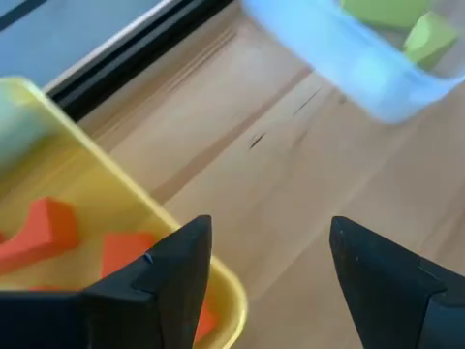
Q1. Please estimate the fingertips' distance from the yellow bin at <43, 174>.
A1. 7.7 inches

